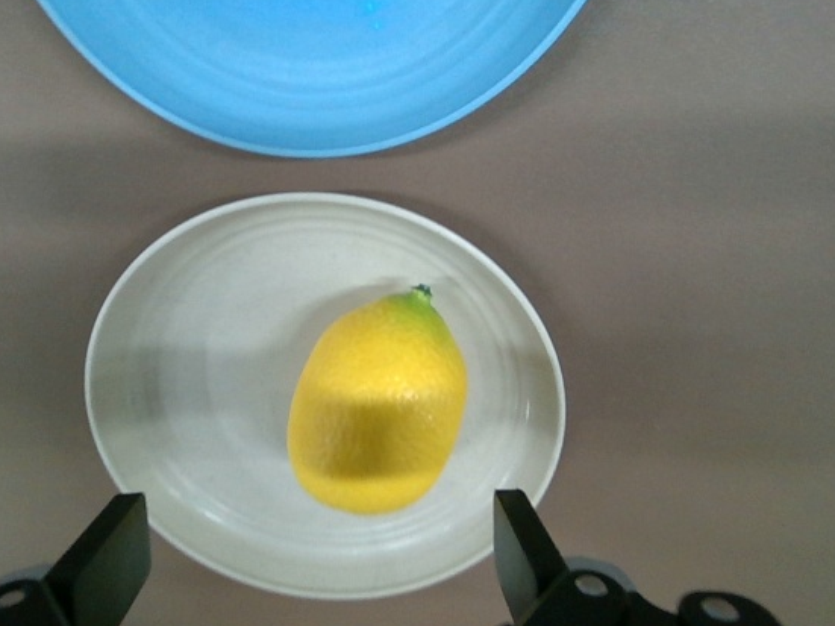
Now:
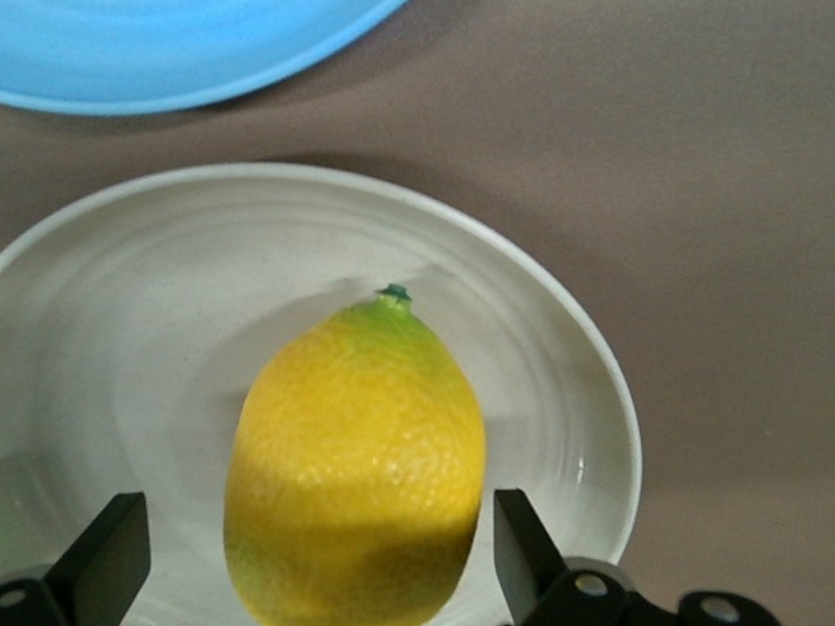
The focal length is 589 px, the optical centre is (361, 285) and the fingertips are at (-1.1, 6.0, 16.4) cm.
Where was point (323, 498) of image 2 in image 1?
[368, 405]
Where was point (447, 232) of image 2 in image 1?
[461, 256]
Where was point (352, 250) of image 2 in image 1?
[395, 259]
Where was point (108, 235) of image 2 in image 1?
[237, 225]
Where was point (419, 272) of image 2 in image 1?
[436, 279]
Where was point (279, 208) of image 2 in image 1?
[353, 224]
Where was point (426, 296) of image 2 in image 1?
[439, 296]
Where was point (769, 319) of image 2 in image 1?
[663, 345]
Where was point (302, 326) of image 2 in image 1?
[356, 302]
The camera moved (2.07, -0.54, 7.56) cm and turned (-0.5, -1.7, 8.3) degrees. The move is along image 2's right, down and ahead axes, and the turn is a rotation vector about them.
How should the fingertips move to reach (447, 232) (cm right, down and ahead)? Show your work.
Same point in image 1: (461, 256)
Lens distortion: small
With the camera's turn undone = (461, 256) rotated by (0.5, 1.7, -8.3) degrees = (473, 235)
Disparity in x = 473 - 447 = 26 px
Pixels from centre = 473 - 361 = 112 px
Depth = (focal length · move right - pixels from centre · move ahead) / disparity = (589 · 2.07 - 112 · 7.56) / 26 = (1219.23 - 846.72) / 26 = 372.51 / 26 = 14.3 cm
Right of the camera = (x - centre x) · depth / focal length = (447 - 361) · 14.3 / 589 = 2.1 cm
Down from the camera = (y - centre y) · depth / focal length = (232 - 285) · 14.3 / 589 = -1.3 cm
Offset = (right, down, depth) - fingertips = (2.1, -1.3, 14.3) - (-1.1, 6.0, 16.4) = (3.2, -7.3, -2.1) cm
Between the fingers? no
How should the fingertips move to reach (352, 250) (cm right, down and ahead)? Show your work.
Same point in image 1: (395, 259)
Lens distortion: small
With the camera's turn undone = (395, 259) rotated by (0.5, 1.7, -8.3) degrees = (408, 248)
Disparity in x = 408 - 352 = 56 px
Pixels from centre = 408 - 361 = 47 px
Depth = (focal length · move right - pixels from centre · move ahead) / disparity = (589 · 2.07 - 47 · 7.56) / 56 = (1219.23 - 355.32) / 56 = 863.91 / 56 = 15.4 cm
Right of the camera = (x - centre x) · depth / focal length = (352 - 361) · 15.4 / 589 = -0.2 cm
Down from the camera = (y - centre y) · depth / focal length = (250 - 285) · 15.4 / 589 = -0.9 cm
Offset = (right, down, depth) - fingertips = (-0.2, -0.9, 15.4) - (-1.1, 6.0, 16.4) = (0.9, -6.9, -1.0) cm
Between the fingers? no
